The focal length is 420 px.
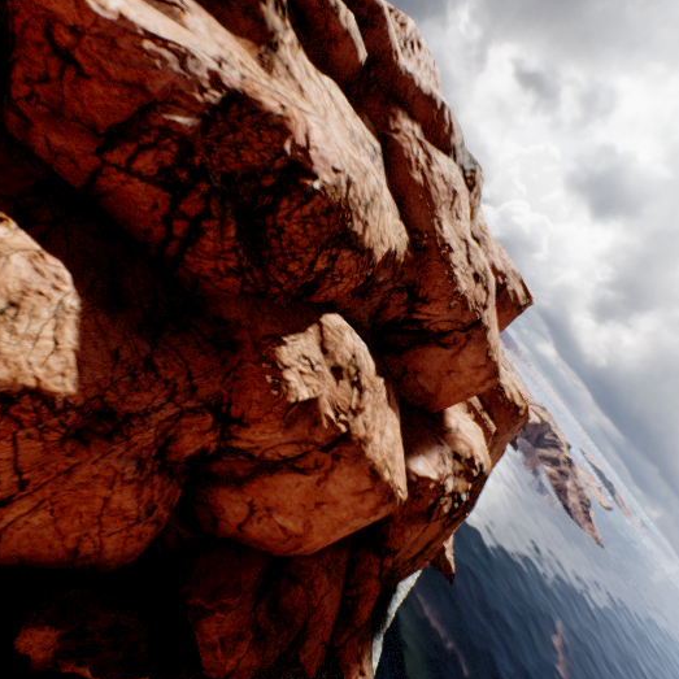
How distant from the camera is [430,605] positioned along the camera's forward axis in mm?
45784

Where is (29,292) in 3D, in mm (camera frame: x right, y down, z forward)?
(-9189, -1414, 12986)

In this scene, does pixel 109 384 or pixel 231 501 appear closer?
pixel 109 384

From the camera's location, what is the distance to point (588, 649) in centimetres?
7276

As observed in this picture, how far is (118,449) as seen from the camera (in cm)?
1803

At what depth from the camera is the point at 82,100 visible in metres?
15.9

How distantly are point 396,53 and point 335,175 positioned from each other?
1544 cm

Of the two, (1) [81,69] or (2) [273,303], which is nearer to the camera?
(1) [81,69]

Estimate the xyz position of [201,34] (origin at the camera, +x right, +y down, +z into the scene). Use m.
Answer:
(-5.93, -13.29, 18.18)

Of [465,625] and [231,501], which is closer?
[231,501]

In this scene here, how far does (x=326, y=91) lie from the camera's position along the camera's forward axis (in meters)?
24.0

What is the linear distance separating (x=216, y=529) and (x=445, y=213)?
2673cm

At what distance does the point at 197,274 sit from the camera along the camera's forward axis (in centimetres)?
1929

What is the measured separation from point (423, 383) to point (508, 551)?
54.2 metres

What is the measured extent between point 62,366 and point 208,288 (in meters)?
7.31

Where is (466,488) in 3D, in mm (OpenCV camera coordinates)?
(11129, 12921, 35729)

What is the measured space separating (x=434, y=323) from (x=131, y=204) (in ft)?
71.0

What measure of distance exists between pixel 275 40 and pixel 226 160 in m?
9.00

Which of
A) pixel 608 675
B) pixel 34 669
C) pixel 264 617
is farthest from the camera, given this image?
pixel 608 675

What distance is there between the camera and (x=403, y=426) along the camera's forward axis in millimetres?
34655

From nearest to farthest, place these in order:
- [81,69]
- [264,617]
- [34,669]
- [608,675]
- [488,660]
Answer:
[81,69] < [34,669] < [264,617] < [488,660] < [608,675]

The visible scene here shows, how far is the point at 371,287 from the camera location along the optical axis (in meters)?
27.5

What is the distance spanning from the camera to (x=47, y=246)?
14.1 meters
